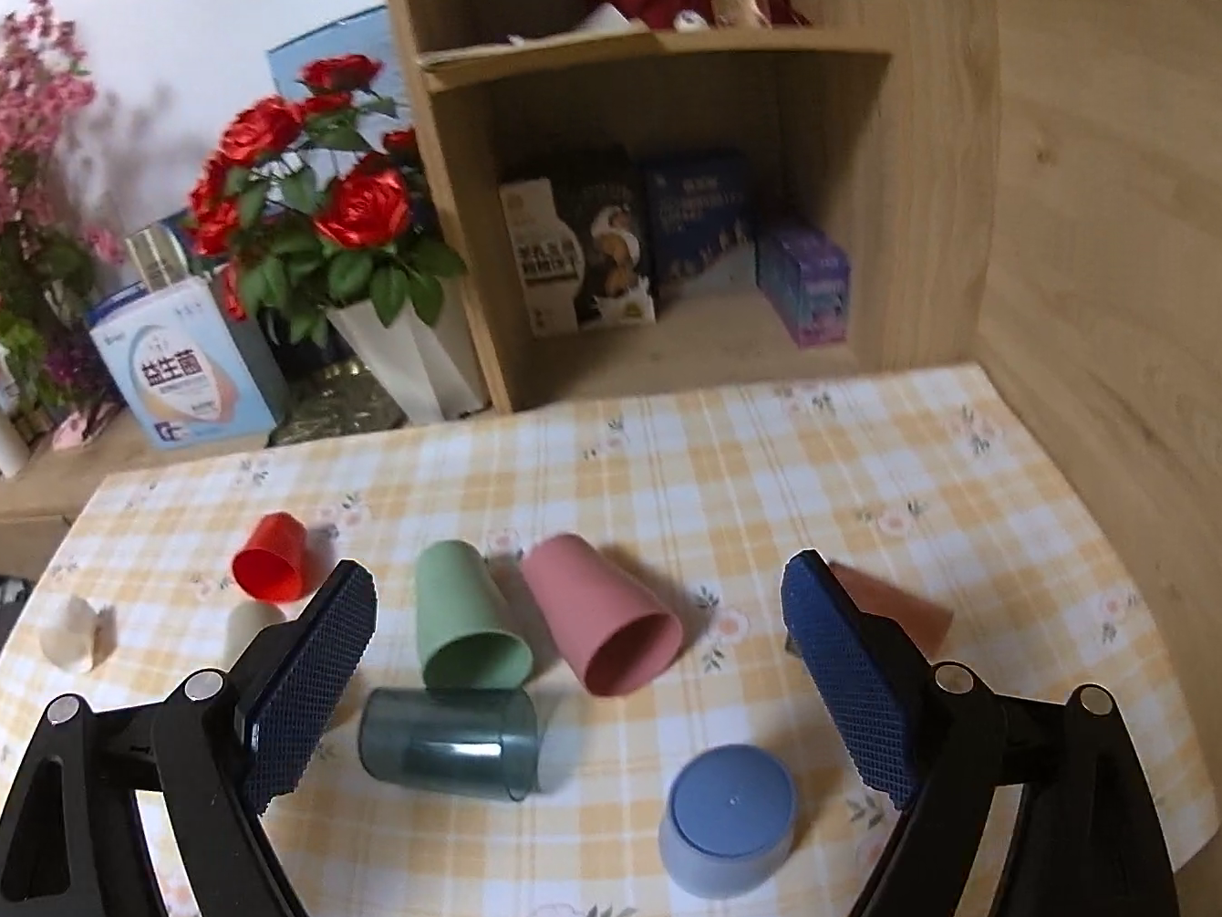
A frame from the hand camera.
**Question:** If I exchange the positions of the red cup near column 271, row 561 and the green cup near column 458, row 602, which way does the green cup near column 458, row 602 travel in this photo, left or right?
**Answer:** left

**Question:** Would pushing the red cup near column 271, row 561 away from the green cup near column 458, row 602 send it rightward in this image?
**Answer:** no

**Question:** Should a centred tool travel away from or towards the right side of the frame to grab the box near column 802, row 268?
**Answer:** towards

